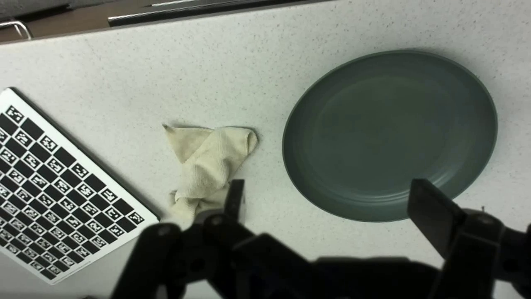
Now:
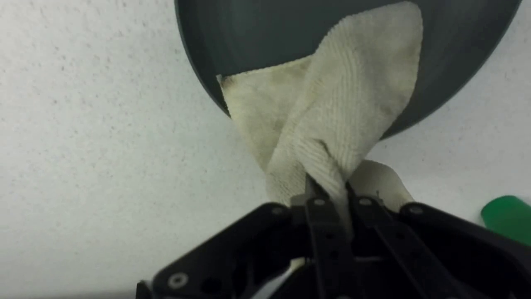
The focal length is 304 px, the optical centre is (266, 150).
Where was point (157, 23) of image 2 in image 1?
[269, 147]
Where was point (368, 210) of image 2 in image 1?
on the gripper
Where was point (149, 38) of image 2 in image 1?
[264, 155]
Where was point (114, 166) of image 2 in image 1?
hidden
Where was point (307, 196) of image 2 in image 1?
on the gripper
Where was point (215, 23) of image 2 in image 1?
[301, 150]
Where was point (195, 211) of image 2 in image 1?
hidden
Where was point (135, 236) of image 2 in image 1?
hidden
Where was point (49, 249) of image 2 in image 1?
hidden
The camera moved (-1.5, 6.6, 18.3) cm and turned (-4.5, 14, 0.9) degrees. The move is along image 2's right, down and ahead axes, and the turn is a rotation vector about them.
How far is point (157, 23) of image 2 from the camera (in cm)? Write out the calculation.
Same point in image 1: (269, 147)
Lens distortion: small
Corrected for the turn = (269, 147) rotated by (4.5, -14, -0.9) degrees = (193, 123)
Shift in y = 123 - 23 = 100 px
Pixels from centre = 123 - 150 = -27 px
Depth = (focal length * move down - pixels from centre * move ahead) / shift = (304 * 6.6 - (-27) * 18.3) / 100 = (2006.4 - (-494.1)) / 100 = 2500.5 / 100 = 25.0 cm
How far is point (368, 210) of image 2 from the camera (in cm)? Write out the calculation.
Same point in image 1: it moves with the camera, so can't triangulate
Depth ≈ 12.2 cm
